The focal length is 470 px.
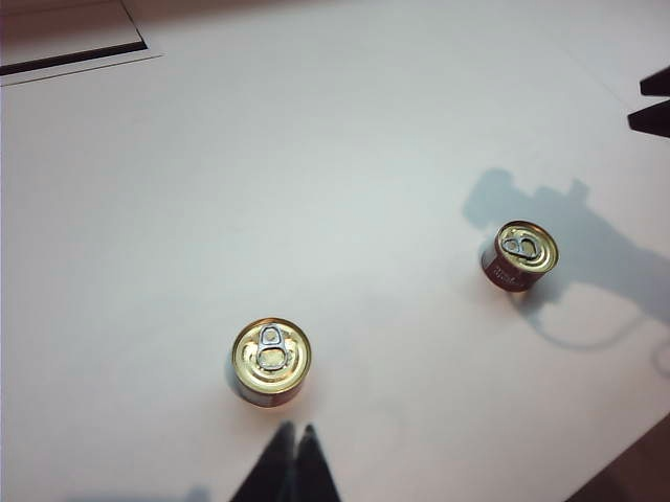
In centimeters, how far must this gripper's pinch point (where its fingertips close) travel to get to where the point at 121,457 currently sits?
27.2

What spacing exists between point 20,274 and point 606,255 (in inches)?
20.40

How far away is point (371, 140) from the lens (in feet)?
1.652

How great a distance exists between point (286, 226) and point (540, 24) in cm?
52.2

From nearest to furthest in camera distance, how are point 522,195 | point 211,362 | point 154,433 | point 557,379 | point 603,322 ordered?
point 154,433, point 211,362, point 557,379, point 603,322, point 522,195

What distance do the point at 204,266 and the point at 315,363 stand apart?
12.2cm

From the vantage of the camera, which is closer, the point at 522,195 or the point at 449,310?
the point at 449,310

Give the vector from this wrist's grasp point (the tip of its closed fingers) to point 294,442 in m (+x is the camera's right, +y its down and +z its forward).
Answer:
(-0.025, 0.095, 0.237)

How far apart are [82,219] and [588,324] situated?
1.465 feet

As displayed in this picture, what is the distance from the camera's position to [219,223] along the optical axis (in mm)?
417

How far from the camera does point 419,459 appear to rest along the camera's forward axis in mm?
340

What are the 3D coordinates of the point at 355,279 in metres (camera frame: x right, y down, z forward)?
(0.010, 0.024, 0.410)

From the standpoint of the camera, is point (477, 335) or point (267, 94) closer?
point (477, 335)

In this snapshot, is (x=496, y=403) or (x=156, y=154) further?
(x=156, y=154)

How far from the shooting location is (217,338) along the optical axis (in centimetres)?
36.2

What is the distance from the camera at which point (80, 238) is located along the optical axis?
387 millimetres

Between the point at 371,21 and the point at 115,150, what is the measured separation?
367 millimetres

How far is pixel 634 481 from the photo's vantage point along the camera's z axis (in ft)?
1.171

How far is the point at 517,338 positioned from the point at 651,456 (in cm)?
13.0

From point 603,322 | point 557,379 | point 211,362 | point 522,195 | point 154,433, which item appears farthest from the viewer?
point 522,195

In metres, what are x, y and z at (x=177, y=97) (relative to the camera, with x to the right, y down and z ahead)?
(-0.170, -0.158, 0.488)

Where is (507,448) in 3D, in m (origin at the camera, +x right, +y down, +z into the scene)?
(0.121, 0.146, 0.355)

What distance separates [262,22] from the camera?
1.896 feet

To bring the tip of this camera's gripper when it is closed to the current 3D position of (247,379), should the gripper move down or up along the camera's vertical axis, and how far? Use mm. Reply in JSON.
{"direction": "down", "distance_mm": 39}

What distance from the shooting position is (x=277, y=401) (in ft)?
1.078

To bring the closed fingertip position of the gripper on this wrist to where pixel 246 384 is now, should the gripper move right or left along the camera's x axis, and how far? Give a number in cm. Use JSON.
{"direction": "left", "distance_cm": 4.9}

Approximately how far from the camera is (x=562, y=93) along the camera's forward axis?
60.6 cm
